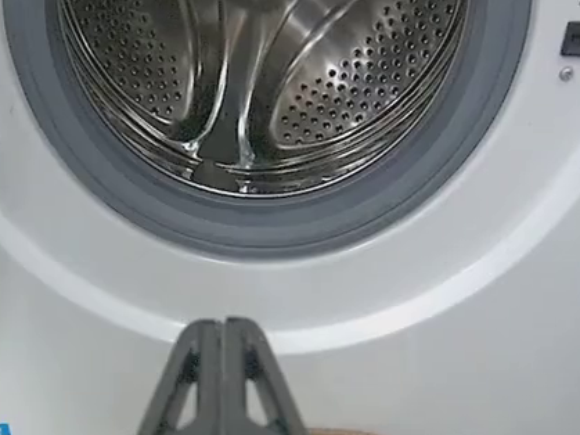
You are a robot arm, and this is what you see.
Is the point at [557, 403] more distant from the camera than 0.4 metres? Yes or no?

yes

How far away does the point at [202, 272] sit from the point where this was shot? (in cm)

roughly 53.2 centimetres

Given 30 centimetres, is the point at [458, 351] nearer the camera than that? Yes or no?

no

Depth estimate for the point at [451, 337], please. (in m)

roughly 0.539 metres

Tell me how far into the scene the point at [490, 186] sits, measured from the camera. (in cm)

roughly 50.4 centimetres

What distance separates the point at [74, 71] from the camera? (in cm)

roughly 49.3 centimetres

